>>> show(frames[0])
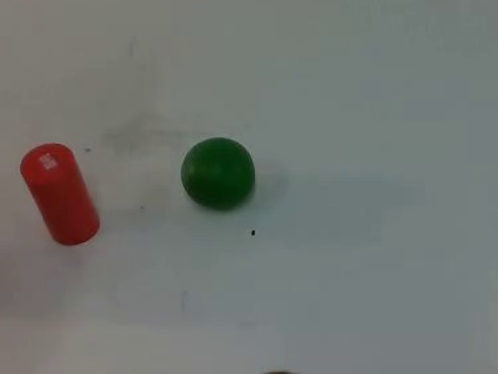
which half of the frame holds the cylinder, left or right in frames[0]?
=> left
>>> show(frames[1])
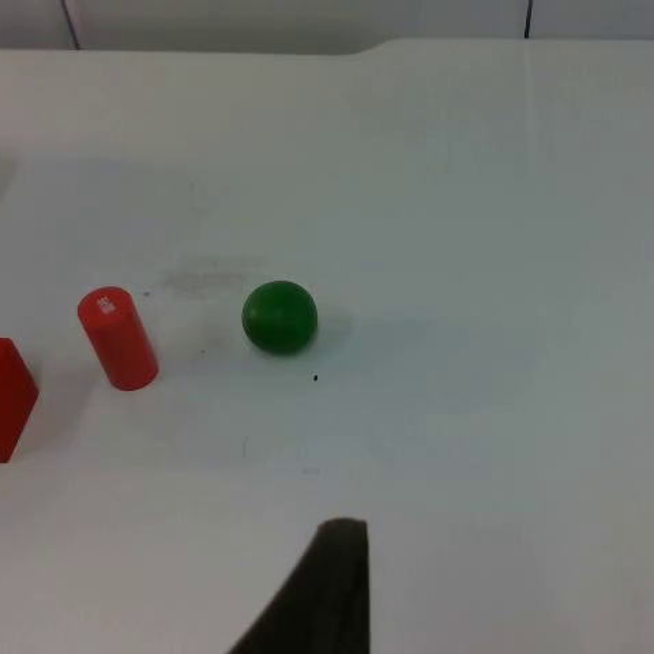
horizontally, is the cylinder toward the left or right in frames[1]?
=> left
